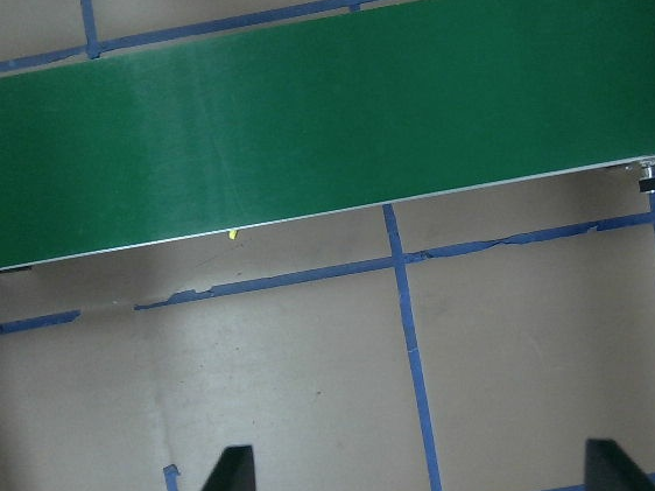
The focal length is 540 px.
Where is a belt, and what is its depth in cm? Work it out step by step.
Pixel: (351, 119)
Edges: (354, 14), (386, 200)
Size in the image = √((386 - 354)² + (200 - 14)²) = 189 px
Actual size ≈ 14.6 cm
Distance from the camera = focal length × actual size / size in the image = 540 × 14.6 / 189 = 41.7 cm
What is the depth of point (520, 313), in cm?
49.7
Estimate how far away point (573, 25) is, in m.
0.412
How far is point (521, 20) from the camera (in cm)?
41.3
